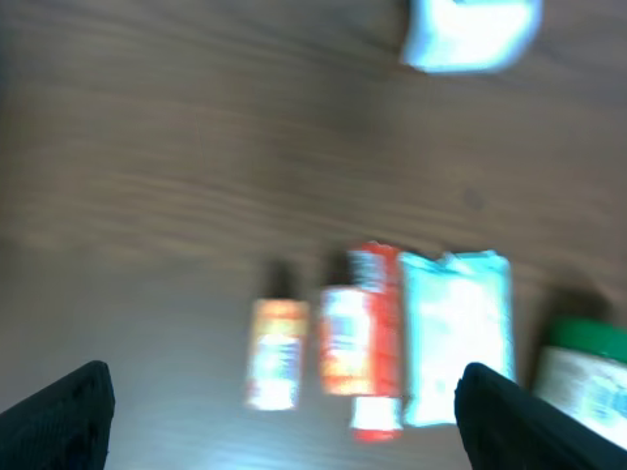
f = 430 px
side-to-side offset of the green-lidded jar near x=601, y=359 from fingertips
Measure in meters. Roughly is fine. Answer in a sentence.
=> Laterally, the green-lidded jar near x=601, y=359 lies away from the gripper tips by 0.23 meters to the right.
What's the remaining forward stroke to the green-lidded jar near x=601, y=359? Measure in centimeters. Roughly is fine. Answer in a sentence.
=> Looking down the gripper's axis, the fingertips are behind the green-lidded jar near x=601, y=359 by 16 centimeters.
